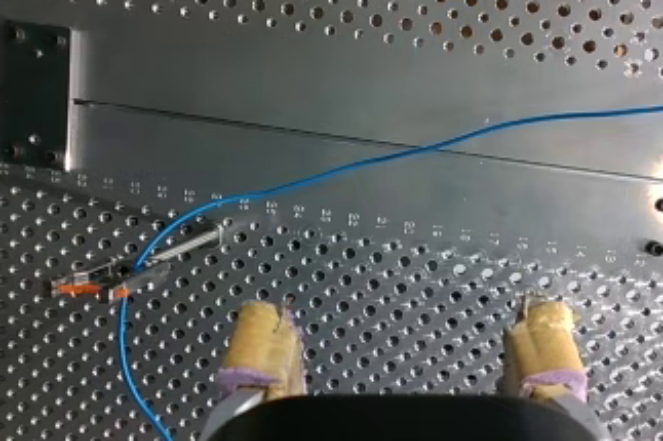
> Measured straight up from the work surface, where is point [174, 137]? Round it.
roughly 0 centimeters
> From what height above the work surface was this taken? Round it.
roughly 43 centimeters
